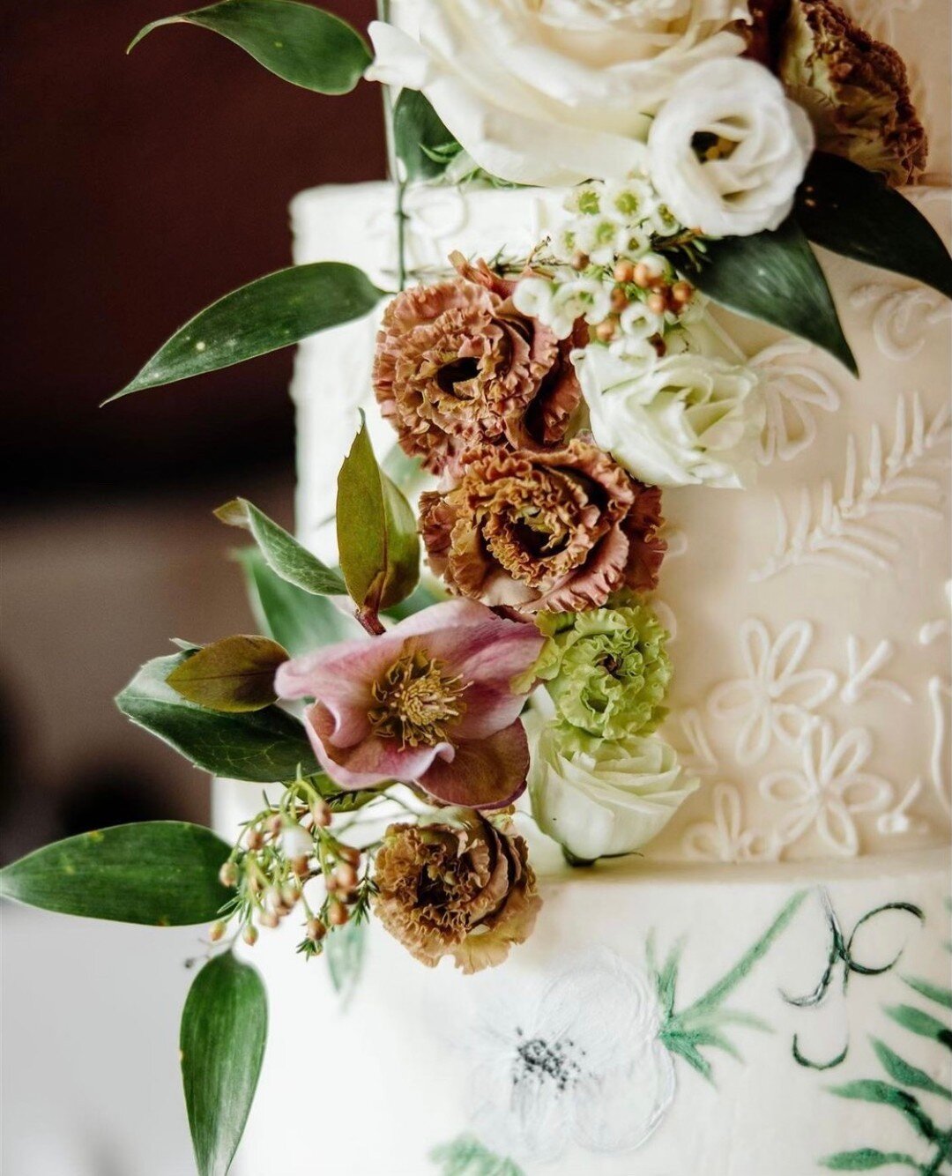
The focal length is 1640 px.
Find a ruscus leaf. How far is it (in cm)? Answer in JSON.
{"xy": [260, 320], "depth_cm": 38.3}
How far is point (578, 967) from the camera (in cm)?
35.4
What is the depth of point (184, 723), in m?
0.353
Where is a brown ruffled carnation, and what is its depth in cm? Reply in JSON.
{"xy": [542, 529], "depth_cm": 34.3}
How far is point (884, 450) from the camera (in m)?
0.359
